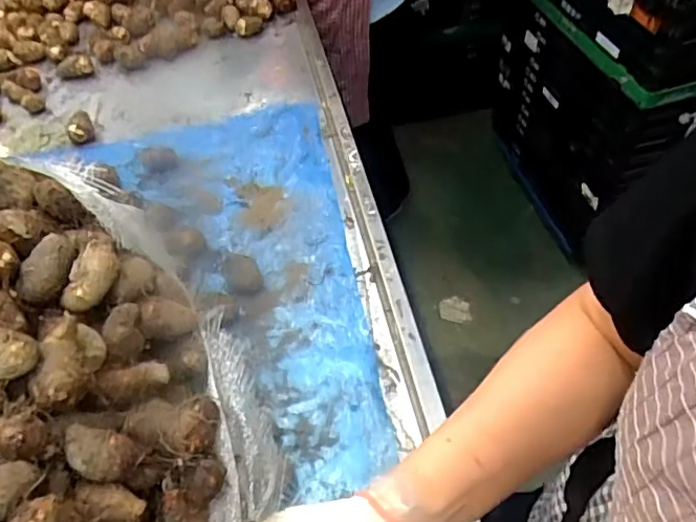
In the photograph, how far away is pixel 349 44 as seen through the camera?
3.630 ft

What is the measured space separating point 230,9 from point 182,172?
37.2cm

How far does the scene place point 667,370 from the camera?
281 mm

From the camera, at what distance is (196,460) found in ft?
1.459

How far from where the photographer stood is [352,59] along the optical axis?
3.718 feet

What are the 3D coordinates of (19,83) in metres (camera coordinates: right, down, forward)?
(-0.547, -0.296, 0.965)

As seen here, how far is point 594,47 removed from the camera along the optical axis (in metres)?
1.153

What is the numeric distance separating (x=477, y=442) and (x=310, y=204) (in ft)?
1.511

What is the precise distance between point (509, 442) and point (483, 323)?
49.93 inches

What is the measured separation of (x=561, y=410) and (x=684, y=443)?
123 mm

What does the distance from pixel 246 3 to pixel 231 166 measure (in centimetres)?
38.1

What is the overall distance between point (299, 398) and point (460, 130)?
148.3 centimetres

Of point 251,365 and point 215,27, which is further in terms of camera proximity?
point 215,27

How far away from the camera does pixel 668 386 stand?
273 mm

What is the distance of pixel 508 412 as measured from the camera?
372mm

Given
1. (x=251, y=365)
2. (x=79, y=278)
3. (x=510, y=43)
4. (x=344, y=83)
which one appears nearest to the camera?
(x=79, y=278)

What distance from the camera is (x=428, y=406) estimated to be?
57.5 cm

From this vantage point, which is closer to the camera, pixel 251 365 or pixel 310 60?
pixel 251 365

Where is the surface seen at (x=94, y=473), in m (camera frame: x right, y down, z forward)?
(-0.177, 0.148, 0.405)

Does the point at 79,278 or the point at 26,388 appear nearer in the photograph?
the point at 26,388

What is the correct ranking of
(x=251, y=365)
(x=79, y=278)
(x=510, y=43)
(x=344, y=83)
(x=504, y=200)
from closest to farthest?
(x=79, y=278) → (x=251, y=365) → (x=344, y=83) → (x=510, y=43) → (x=504, y=200)

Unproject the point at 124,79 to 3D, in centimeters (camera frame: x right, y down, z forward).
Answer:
(-38.3, -31.1, 99.2)

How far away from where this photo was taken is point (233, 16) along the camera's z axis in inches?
39.80
